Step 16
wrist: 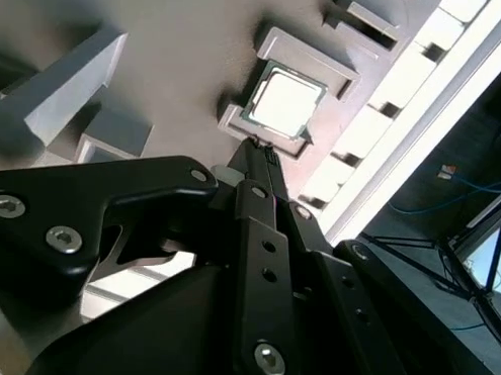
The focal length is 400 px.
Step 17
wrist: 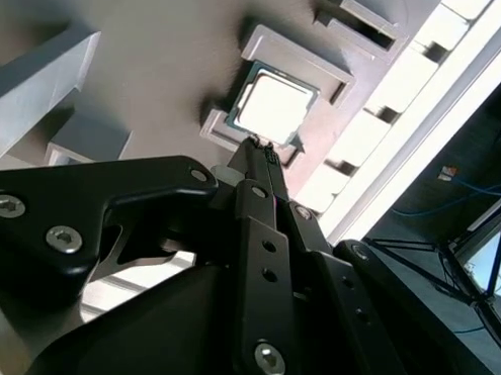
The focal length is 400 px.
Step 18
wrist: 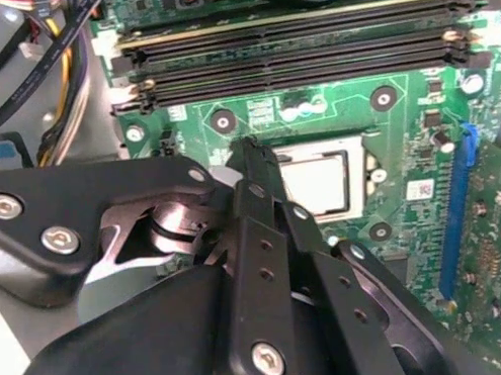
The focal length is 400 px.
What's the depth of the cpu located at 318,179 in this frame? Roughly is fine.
about 203 mm

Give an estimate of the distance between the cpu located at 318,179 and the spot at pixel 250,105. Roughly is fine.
about 50 mm

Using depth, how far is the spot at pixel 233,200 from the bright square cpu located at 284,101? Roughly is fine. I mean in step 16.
about 123 mm

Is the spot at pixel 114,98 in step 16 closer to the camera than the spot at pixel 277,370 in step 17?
no

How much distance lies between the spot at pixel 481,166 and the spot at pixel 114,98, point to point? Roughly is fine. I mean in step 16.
about 1329 mm

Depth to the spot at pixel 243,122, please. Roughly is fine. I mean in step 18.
about 195 mm

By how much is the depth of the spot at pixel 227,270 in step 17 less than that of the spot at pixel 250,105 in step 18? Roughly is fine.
100 mm

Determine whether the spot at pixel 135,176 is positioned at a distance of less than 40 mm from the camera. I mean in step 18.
no

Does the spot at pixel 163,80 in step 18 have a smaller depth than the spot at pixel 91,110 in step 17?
yes

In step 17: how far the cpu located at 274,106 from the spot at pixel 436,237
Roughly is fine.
about 1381 mm

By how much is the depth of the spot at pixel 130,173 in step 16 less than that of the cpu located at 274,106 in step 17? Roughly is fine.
108 mm

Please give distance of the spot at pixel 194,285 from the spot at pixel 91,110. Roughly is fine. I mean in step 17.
about 168 mm

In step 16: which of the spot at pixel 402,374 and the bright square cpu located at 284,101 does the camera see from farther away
the bright square cpu located at 284,101

